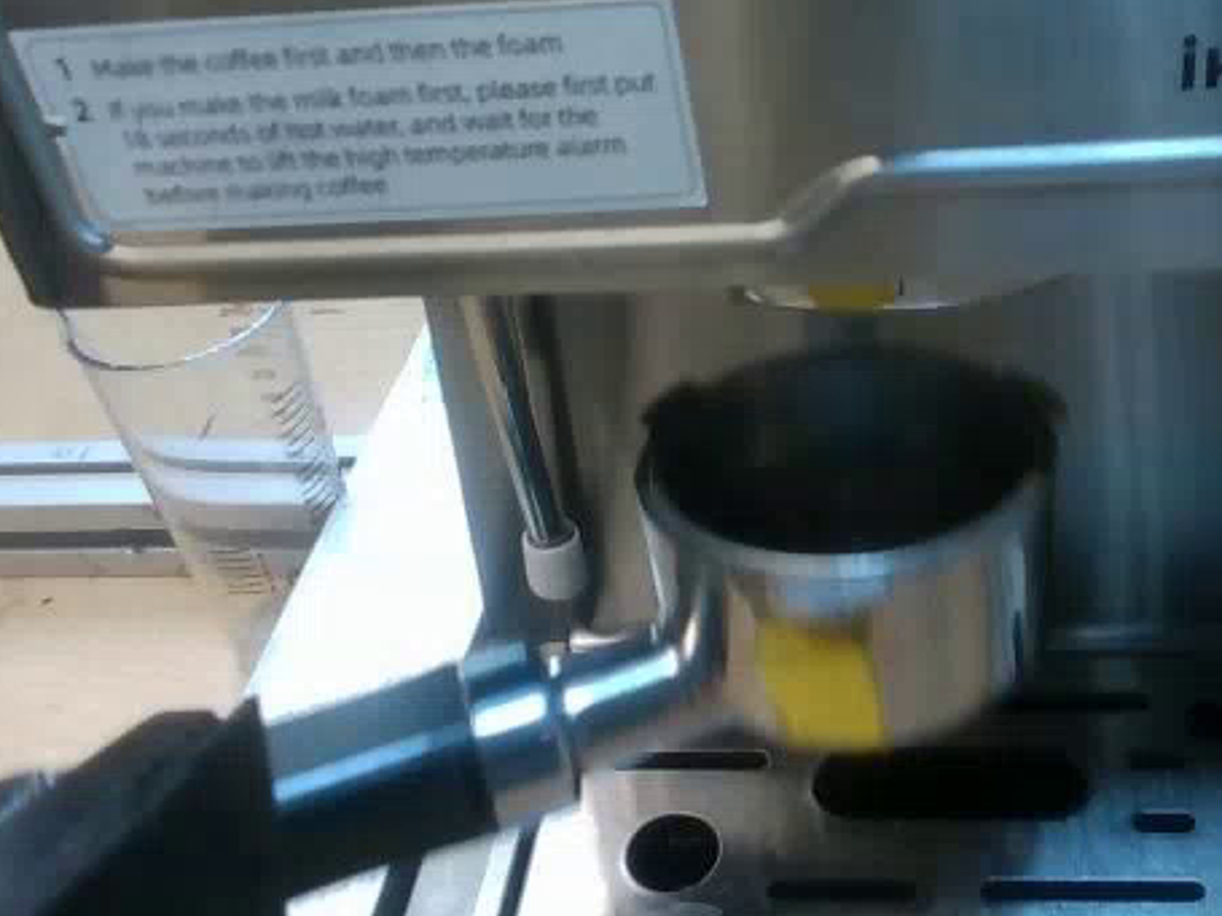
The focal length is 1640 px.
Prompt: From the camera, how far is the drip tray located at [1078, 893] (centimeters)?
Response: The camera is 31.4 cm from the drip tray located at [1078, 893].

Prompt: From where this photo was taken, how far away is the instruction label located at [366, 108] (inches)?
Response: Looks like 7.1 in.

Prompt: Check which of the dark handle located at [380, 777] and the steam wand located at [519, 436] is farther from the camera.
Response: The steam wand, it's more distant.

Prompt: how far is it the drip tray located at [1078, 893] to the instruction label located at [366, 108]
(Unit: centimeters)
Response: I'd say 20.8 cm.

